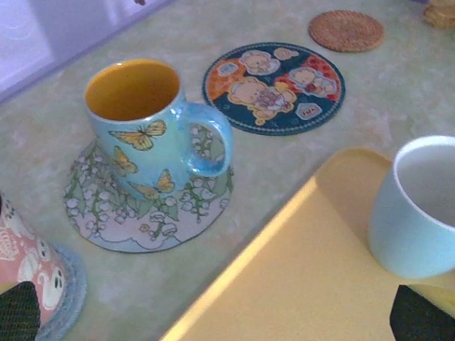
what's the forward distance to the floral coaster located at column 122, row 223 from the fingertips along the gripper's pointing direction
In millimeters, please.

215

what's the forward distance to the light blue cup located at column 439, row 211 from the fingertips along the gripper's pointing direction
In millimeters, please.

176

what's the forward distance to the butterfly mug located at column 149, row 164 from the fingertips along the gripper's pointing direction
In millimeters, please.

211

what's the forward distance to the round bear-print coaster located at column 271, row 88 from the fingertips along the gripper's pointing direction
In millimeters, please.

393

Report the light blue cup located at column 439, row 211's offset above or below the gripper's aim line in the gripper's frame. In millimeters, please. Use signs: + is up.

-106

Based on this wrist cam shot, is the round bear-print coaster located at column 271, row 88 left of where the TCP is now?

No

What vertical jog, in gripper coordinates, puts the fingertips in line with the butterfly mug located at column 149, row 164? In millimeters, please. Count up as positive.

-84

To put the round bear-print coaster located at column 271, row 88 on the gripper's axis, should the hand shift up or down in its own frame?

down

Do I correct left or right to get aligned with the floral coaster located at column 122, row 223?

left

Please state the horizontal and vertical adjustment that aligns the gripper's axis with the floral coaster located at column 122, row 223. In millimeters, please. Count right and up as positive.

-90, -153

